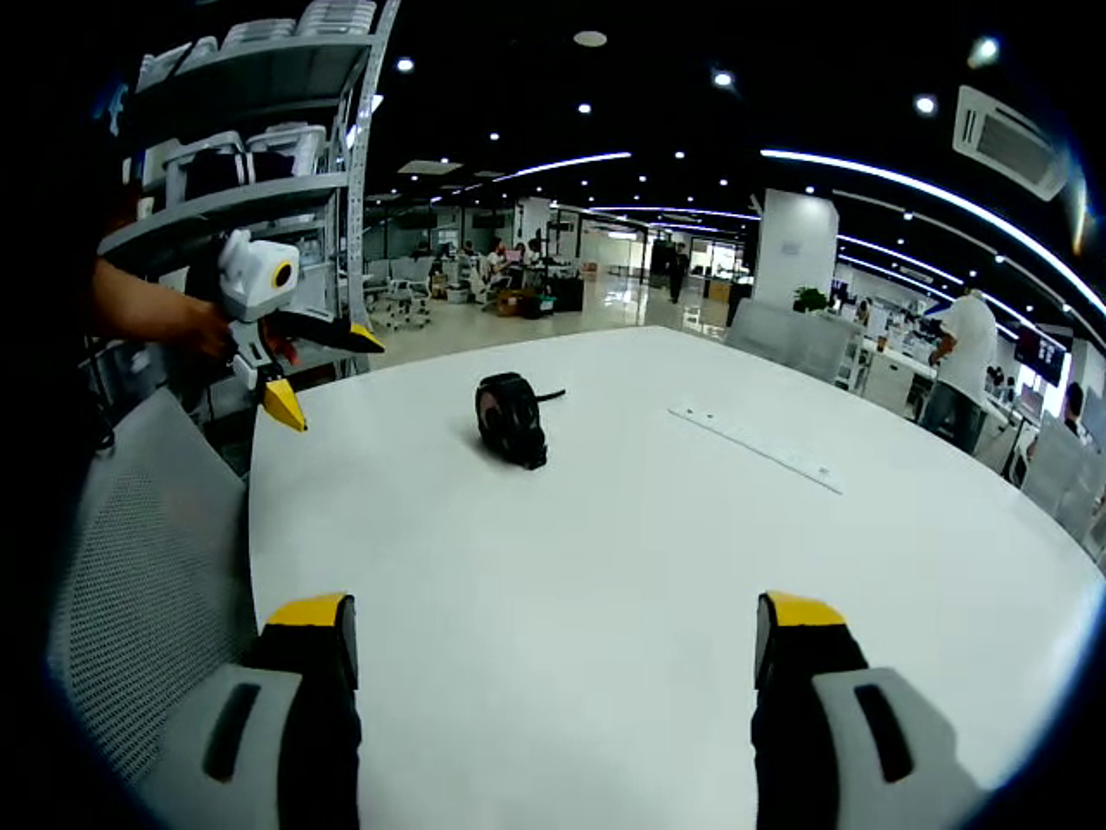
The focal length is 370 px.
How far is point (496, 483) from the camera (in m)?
0.37
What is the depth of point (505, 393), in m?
0.38
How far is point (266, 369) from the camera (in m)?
0.23
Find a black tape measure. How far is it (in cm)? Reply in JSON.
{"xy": [508, 419], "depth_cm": 38.2}
